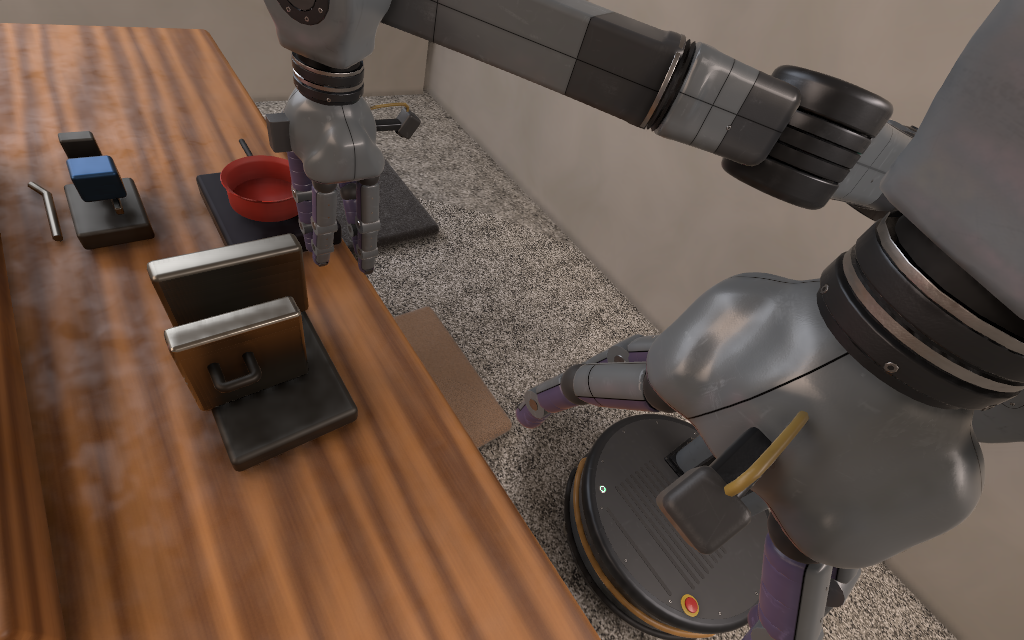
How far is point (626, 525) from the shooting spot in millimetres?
1200

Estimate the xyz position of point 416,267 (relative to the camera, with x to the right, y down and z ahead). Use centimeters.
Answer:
(-41.6, -22.9, 196.2)

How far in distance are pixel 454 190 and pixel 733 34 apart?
1.400 metres

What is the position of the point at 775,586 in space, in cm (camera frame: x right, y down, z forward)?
(10.5, 10.6, 17.9)

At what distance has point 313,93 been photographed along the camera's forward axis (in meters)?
0.390

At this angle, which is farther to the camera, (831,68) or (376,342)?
(831,68)

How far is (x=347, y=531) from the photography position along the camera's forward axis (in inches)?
21.28

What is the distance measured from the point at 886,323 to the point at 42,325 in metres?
0.871

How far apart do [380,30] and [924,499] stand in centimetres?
305.1

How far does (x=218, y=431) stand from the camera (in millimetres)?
574

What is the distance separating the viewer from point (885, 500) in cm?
14.5

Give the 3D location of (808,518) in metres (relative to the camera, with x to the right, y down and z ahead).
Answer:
(0.102, 0.068, 0.154)

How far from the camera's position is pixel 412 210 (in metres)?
2.103

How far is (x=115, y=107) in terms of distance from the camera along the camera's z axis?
911 mm

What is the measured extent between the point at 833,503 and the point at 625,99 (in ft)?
1.154

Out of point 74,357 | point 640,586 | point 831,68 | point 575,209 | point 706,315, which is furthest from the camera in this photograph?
point 575,209

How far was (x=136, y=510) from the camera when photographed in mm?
500

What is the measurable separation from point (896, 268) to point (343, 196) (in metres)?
0.505

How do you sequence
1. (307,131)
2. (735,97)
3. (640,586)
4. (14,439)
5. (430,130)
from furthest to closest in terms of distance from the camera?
(430,130) > (640,586) > (14,439) > (307,131) > (735,97)

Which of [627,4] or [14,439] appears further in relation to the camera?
[627,4]

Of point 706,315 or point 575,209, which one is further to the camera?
point 575,209

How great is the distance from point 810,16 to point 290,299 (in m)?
1.616

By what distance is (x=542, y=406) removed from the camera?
27.5 centimetres
